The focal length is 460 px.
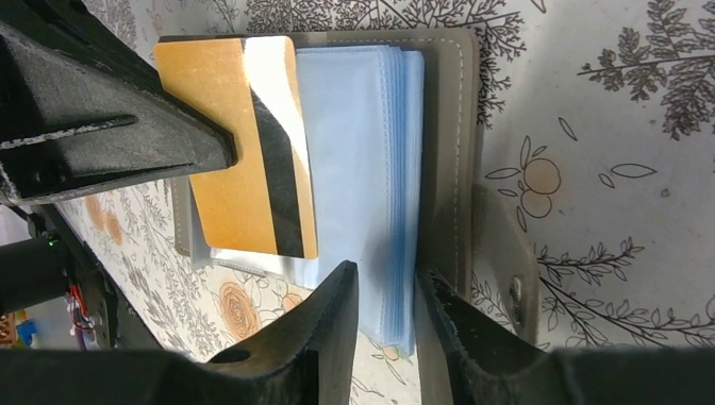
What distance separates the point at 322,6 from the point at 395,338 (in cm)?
11.5

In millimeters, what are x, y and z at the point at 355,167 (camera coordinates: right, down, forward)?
(0, -11, 145)

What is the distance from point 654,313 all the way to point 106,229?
1.296 ft

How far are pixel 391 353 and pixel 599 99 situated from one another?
0.12 m

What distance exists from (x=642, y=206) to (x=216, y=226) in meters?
0.16

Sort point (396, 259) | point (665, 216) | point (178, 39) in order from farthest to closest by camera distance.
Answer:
point (178, 39) → point (396, 259) → point (665, 216)

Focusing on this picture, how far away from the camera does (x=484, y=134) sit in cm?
12.7

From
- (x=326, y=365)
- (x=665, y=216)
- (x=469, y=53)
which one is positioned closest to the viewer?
(x=326, y=365)

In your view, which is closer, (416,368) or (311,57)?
(311,57)

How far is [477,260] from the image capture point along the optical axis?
135 mm

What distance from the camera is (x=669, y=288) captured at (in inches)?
4.02

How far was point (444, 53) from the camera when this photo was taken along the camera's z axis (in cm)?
12.4

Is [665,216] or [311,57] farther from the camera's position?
[311,57]

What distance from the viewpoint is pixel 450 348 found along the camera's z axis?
7.5 centimetres

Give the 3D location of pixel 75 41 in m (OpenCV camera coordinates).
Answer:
(-0.099, -0.057, 0.169)

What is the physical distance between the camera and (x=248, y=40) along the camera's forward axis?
6.27 inches

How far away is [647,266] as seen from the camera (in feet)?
0.34

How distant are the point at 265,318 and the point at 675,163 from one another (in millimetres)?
197

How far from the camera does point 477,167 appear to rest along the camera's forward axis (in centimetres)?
13.1

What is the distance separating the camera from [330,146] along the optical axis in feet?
0.50

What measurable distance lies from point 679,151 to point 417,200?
0.07 m

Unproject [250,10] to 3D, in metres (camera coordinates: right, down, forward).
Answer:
(-0.042, -0.076, 0.187)

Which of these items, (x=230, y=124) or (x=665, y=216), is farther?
(x=230, y=124)
